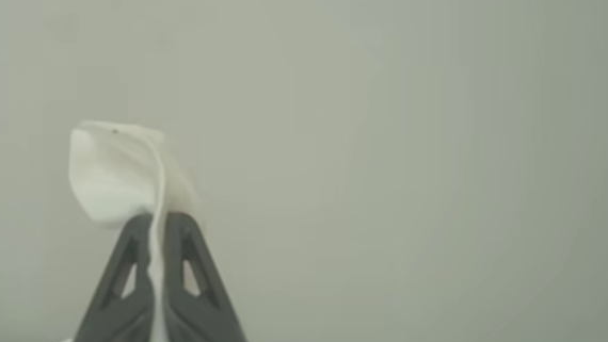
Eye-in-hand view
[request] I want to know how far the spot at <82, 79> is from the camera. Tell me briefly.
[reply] That's 47.4 centimetres.
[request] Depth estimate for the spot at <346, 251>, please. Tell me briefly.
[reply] The spot at <346, 251> sits about 50.9 centimetres away.
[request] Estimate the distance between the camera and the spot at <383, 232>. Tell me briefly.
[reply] Depth: 50.5 centimetres.
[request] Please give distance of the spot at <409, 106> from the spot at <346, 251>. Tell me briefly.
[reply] Roughly 14.1 centimetres in a straight line.
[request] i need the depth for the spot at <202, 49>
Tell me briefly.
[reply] Roughly 47.3 centimetres from the viewpoint.
